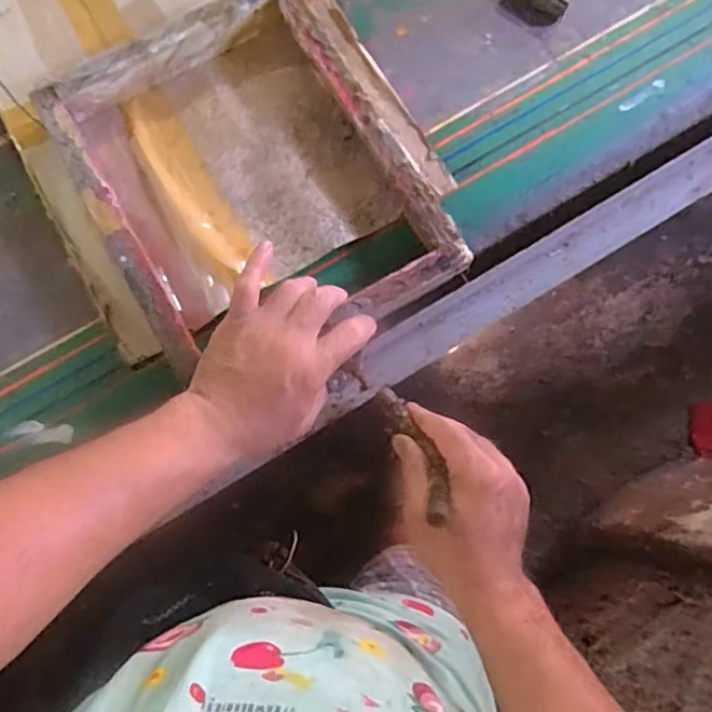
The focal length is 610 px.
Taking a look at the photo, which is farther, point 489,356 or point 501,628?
point 489,356

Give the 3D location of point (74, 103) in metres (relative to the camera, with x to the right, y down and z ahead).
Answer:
(-0.266, -0.240, 0.558)

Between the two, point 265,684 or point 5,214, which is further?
point 5,214

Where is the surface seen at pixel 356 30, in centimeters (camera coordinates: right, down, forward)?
(0.0, -32.9, 61.4)

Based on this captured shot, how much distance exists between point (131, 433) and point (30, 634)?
4.99 inches

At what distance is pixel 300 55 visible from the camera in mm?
596

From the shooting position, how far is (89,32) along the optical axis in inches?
23.10

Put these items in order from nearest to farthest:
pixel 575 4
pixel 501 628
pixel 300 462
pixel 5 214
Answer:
pixel 501 628, pixel 5 214, pixel 575 4, pixel 300 462

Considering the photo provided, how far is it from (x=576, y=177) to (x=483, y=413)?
94.3 cm

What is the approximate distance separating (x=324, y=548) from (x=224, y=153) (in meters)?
1.08

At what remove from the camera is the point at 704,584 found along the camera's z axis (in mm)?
934

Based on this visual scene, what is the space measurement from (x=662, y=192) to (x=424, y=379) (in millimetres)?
916

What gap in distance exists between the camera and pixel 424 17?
628mm

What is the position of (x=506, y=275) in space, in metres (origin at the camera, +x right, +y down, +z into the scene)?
(0.137, -0.074, 0.572)

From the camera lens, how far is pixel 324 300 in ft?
1.54

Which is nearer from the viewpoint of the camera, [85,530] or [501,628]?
[85,530]

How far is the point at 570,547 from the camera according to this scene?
1.34 metres

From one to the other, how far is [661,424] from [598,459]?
0.567 ft

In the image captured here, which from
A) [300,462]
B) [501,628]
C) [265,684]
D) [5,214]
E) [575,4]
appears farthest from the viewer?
[300,462]

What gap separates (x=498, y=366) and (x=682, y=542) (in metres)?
0.57

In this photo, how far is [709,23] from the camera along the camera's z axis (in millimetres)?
638

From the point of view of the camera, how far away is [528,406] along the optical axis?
1.49m

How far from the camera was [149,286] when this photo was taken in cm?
50.5
